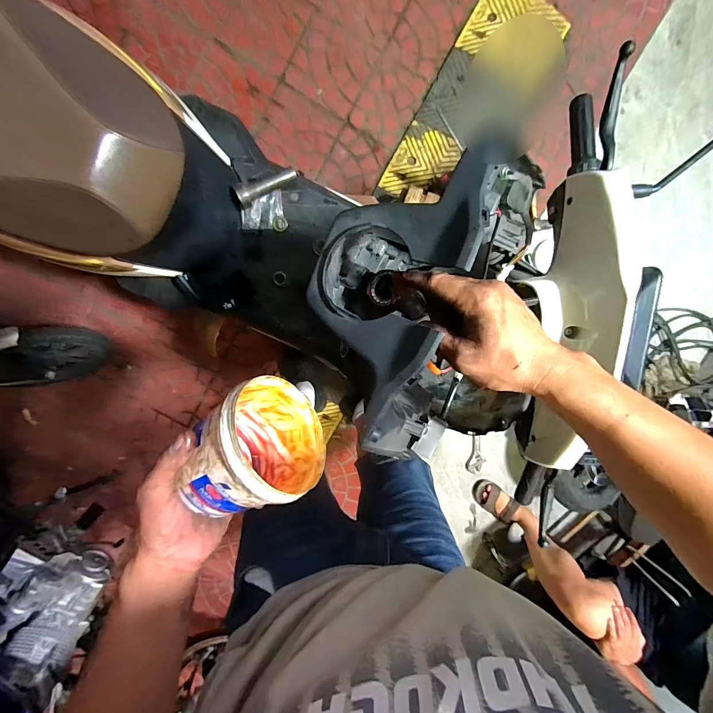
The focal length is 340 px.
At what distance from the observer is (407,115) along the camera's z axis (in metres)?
1.150

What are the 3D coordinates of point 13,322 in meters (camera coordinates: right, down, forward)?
(-1.473, -0.144, 1.458)

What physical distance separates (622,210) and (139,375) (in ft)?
6.296

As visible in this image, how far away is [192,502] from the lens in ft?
1.057

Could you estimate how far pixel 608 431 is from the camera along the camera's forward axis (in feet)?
0.870

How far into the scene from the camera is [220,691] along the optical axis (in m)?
0.317

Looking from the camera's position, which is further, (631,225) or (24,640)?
(631,225)

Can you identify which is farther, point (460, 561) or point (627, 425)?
point (460, 561)

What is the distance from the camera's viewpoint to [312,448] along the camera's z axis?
1.240 feet

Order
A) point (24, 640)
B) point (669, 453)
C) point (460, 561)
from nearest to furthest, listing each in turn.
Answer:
point (669, 453) < point (460, 561) < point (24, 640)

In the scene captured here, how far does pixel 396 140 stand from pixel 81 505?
5.438ft

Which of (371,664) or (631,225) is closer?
(371,664)

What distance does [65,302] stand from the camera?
4.148 feet

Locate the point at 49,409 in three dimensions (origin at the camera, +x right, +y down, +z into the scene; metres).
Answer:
(-1.188, 0.203, 1.314)

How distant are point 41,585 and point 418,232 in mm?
1359

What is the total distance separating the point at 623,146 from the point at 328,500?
4.920 ft

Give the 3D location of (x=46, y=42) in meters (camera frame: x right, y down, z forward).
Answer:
(-0.442, -0.448, 0.485)

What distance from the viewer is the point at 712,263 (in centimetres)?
131.4

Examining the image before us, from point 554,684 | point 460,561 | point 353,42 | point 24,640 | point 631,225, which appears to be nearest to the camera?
point 554,684

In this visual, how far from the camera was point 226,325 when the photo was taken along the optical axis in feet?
3.952

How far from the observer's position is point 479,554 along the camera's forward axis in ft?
4.677

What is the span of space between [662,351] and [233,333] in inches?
64.57

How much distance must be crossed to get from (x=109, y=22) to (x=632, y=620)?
2414mm
